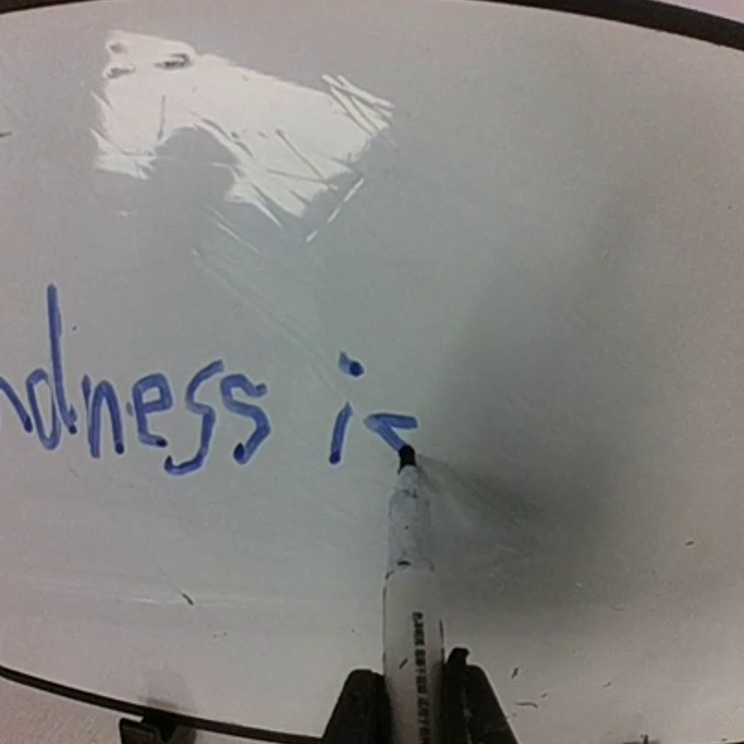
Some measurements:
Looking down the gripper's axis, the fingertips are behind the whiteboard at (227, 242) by 53 mm.
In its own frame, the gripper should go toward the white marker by 2 mm left and 11 mm up.
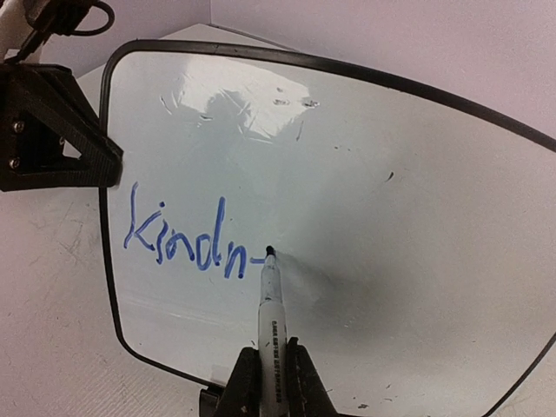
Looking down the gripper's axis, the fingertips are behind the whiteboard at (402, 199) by 44 mm.
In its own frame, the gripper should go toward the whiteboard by 52 mm right and 40 mm up.
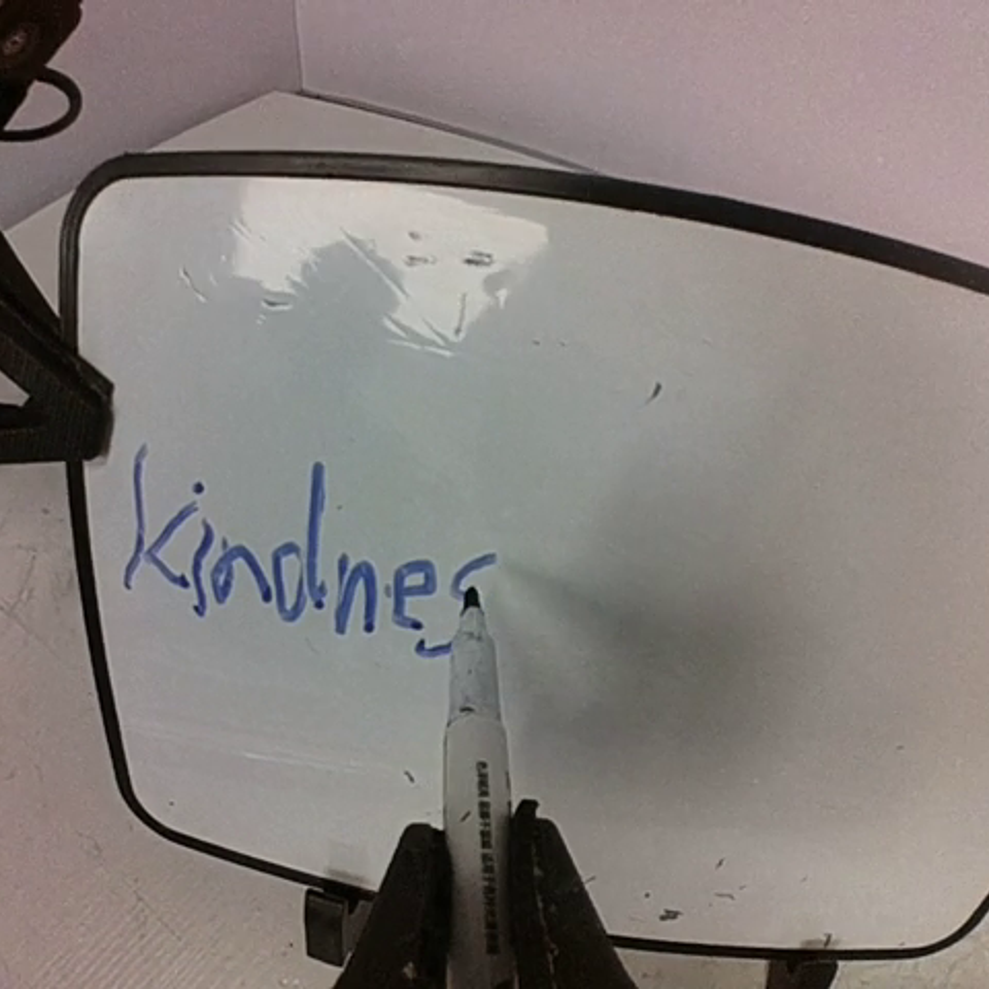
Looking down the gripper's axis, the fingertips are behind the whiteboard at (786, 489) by 61 mm.
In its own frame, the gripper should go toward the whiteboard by 61 mm right and 29 mm up.
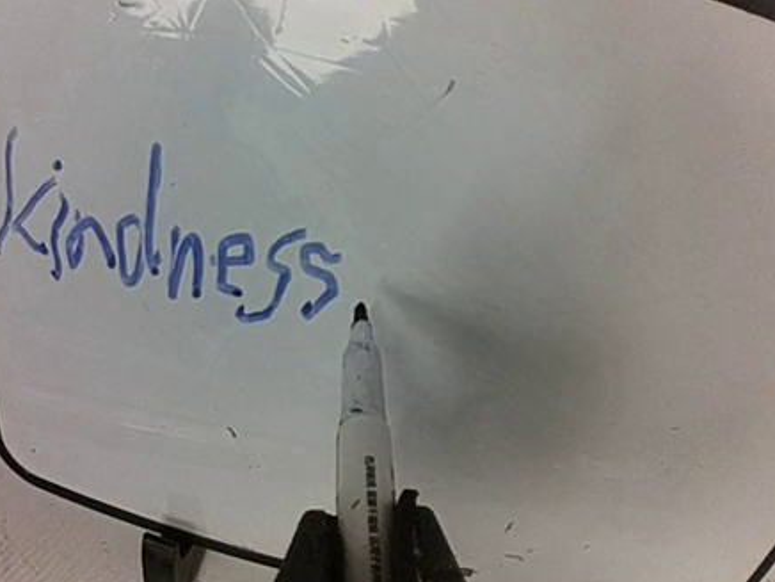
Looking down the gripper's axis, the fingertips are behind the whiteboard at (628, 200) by 59 mm.
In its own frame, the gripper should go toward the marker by 2 mm left and 11 mm up.
